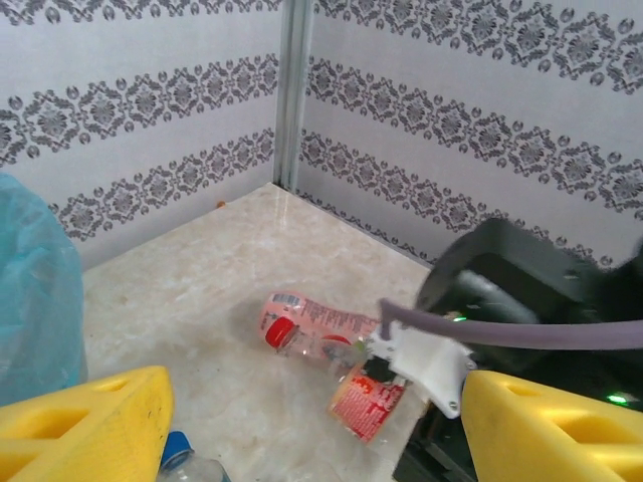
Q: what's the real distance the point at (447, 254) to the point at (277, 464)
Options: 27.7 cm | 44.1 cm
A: 27.7 cm
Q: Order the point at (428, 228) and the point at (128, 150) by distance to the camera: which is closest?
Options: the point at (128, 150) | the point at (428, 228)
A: the point at (128, 150)
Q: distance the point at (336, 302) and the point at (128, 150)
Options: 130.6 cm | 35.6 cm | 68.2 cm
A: 35.6 cm
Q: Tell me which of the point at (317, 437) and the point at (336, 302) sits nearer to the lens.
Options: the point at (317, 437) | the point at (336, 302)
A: the point at (317, 437)
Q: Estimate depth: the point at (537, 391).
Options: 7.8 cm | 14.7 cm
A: 7.8 cm
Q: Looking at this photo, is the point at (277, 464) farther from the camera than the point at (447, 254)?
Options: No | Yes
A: Yes
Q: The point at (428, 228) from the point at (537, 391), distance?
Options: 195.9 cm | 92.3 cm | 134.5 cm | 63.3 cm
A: 63.3 cm
